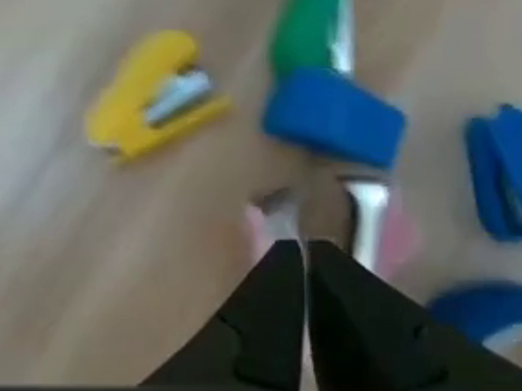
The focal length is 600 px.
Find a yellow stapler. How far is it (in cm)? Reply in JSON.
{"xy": [159, 102], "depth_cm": 16.5}
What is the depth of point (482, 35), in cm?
19.3
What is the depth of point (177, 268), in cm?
17.6
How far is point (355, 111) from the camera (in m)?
0.164
